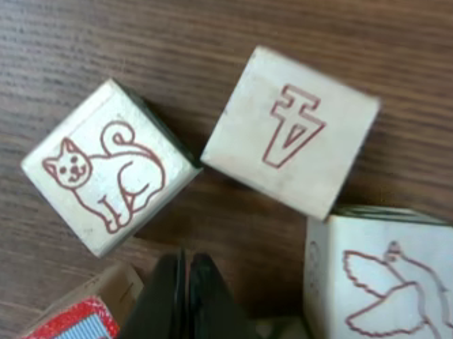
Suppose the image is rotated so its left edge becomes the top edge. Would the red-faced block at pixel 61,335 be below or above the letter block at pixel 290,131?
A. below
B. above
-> B.
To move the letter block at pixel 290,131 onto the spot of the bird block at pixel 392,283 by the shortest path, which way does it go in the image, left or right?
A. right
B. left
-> A.
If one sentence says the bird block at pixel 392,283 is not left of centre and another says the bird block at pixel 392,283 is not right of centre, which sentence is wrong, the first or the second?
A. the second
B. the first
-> A.
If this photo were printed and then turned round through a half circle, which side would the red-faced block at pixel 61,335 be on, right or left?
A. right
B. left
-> A.
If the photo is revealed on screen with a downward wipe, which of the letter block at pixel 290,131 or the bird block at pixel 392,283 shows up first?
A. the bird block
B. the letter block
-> B.
